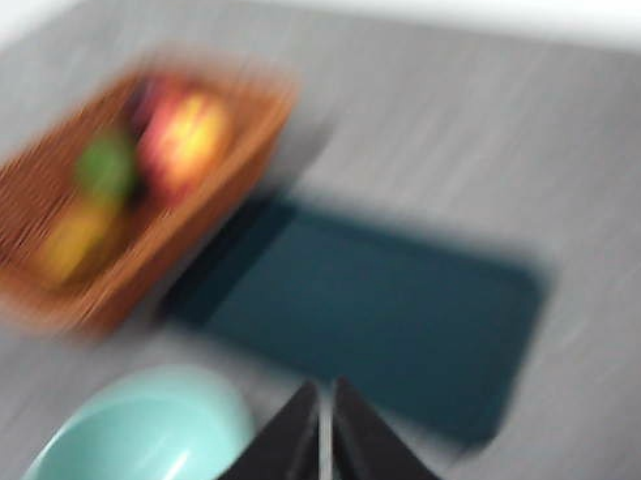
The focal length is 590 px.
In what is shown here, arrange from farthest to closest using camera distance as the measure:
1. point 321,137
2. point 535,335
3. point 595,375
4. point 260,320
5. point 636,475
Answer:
point 321,137 > point 260,320 > point 535,335 > point 595,375 > point 636,475

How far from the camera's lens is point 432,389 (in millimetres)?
379

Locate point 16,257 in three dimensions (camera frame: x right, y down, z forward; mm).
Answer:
(-259, 15, 505)

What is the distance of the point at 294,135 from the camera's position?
1.984 feet

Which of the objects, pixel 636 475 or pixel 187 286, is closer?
pixel 636 475

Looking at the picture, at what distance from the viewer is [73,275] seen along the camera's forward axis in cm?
46.2

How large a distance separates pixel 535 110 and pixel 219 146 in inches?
12.40

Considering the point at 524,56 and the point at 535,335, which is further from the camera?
the point at 524,56

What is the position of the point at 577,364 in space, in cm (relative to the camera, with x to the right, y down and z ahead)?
(16.9, 8.2, 38.5)

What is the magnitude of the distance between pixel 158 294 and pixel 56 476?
180 mm

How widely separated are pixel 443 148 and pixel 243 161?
198 millimetres

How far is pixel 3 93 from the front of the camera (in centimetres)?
73.0

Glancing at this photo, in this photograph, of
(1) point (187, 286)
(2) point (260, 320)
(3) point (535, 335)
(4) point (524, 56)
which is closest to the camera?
(3) point (535, 335)

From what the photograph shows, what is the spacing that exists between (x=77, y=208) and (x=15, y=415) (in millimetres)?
200

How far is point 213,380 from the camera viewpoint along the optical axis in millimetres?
408

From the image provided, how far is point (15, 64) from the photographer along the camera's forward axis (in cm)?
78.2

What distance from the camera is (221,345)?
0.425 m

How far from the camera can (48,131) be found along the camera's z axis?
529mm

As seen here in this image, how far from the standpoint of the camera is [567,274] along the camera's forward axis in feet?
1.442

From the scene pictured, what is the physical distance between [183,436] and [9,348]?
0.185 metres

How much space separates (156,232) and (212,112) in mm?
141

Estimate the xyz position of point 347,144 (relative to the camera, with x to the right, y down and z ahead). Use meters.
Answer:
(0.027, -0.095, 0.585)

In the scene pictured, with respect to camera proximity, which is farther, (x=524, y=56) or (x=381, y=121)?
(x=524, y=56)
